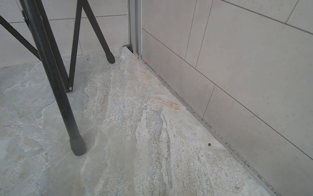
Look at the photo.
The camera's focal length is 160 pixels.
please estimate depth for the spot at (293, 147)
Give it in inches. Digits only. 8.3
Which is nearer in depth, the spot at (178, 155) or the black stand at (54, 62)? black stand at (54, 62)
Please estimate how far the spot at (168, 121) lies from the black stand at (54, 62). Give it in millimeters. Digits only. 189
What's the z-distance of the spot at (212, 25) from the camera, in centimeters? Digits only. 28.6
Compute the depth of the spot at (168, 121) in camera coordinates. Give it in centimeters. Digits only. 29.7
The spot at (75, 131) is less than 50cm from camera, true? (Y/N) Y
